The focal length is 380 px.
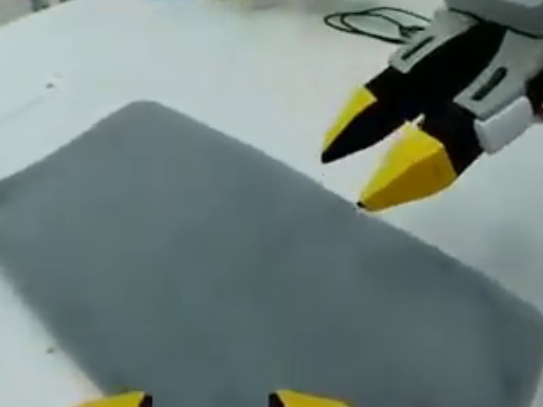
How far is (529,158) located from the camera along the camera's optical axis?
35.4 centimetres

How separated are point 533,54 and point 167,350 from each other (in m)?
0.238

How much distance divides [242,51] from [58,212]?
0.350m

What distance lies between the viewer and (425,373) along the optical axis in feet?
0.576

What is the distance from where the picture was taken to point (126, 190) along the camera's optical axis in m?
0.264

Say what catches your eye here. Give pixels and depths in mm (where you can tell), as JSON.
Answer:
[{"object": "black cable", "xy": [379, 20]}, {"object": "grey towel", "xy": [257, 271], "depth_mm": 220}]

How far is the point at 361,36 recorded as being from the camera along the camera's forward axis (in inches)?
23.34

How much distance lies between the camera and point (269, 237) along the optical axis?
241mm

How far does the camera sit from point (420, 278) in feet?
0.735

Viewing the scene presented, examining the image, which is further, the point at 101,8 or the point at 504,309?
the point at 101,8

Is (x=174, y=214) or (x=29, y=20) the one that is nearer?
(x=174, y=214)

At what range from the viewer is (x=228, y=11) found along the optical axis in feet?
2.188

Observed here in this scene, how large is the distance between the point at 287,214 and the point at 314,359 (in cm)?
10.5

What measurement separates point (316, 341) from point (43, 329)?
0.150 meters

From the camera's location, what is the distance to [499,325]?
0.199 meters

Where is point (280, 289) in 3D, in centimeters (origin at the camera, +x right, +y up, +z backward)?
(0.5, -4.8, -21.1)

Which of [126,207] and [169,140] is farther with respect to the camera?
[169,140]

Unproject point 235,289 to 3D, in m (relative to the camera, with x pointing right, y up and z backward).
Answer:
(-0.020, -0.048, -0.209)
